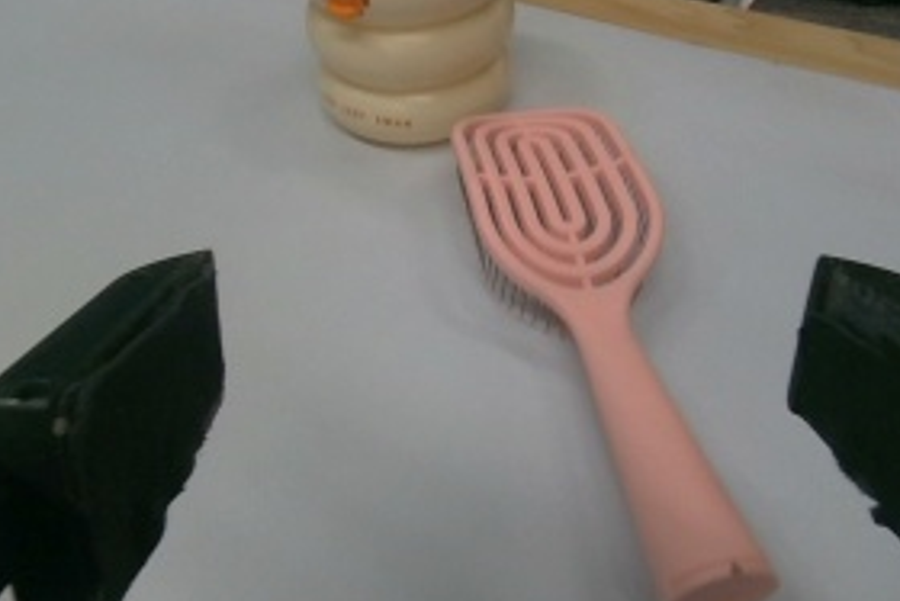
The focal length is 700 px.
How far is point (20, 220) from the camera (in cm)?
33.0
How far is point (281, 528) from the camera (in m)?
0.22
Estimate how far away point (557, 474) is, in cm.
22.8
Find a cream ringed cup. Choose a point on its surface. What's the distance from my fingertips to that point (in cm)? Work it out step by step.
Where the fingertips would meet: pixel (491, 294), depth: about 11.2 cm
Cream ringed cup: pixel (409, 4), depth: about 29.5 cm
Forward = object depth - fingertip depth = 29.5 - 11.2 = 18.3 cm
Right of the fingertips: about -2.0 cm
Down from the fingertips: about -11.1 cm
Straight-line distance = sqrt(forward^2 + right^2 + down^2) = sqrt(18.3^2 + (-2.0)^2 + (-11.1)^2) = 21.5 cm
